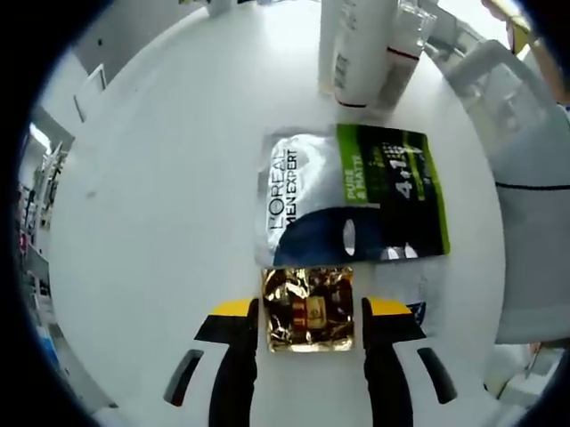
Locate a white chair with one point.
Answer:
[526,188]

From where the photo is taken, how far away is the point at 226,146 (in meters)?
0.152

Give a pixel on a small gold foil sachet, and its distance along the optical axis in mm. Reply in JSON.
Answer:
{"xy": [307, 308], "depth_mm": 115}

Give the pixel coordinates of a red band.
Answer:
(403, 53)

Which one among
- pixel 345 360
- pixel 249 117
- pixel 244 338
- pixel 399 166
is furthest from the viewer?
pixel 249 117

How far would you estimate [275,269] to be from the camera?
0.409ft

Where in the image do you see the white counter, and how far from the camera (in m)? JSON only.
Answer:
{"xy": [159, 204], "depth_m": 0.143}

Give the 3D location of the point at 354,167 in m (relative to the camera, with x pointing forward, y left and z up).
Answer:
(0.139, -0.039, 0.040)

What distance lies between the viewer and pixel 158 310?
0.120 m

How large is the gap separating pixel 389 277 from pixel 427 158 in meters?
0.116

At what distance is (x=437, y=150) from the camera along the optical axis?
0.147m

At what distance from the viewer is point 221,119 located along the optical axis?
0.528 feet

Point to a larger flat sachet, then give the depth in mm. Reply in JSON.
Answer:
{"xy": [352, 196], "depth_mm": 134}

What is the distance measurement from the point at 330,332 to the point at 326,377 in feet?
0.150

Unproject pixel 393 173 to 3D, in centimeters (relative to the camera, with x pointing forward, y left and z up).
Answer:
(13.7, -7.3, 3.7)

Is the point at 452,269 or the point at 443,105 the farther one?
the point at 443,105

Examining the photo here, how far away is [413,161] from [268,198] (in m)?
0.129

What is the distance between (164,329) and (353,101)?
25.1cm

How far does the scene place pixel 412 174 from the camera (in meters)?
0.138

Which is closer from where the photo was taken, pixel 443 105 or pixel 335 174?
pixel 335 174

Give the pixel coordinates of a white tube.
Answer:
[354, 48]

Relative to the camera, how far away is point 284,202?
137 millimetres

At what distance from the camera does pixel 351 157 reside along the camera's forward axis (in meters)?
0.142
